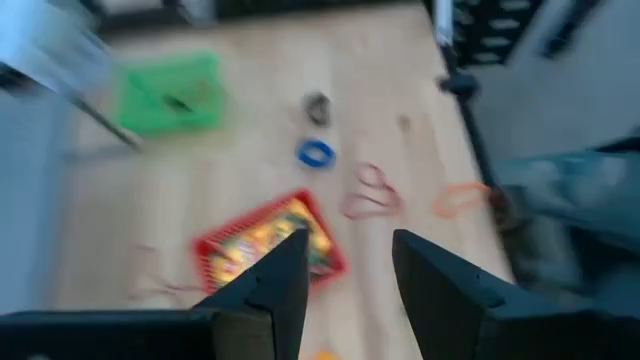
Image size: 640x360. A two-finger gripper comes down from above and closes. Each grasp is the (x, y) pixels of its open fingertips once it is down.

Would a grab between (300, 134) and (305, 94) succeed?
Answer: No

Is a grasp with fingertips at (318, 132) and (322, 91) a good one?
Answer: Yes

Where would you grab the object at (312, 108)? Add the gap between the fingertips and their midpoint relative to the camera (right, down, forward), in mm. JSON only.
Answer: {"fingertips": [[300, 112], [334, 111]], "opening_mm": 53, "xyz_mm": [-8, -110, 499]}

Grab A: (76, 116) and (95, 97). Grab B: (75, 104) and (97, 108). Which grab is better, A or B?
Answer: A

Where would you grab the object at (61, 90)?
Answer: [[74, 116], [95, 95]]

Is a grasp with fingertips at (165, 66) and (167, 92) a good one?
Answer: Yes

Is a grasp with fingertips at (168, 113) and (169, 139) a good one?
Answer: Yes

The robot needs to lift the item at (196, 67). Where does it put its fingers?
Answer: [[207, 97], [233, 92]]

